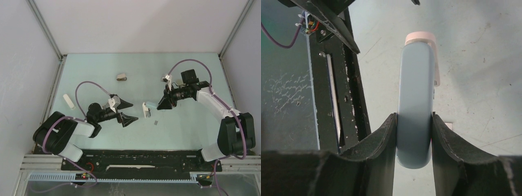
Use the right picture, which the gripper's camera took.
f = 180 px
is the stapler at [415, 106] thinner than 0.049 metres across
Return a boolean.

true

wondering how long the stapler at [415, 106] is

11.9 centimetres

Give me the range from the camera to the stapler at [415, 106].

13.7 centimetres

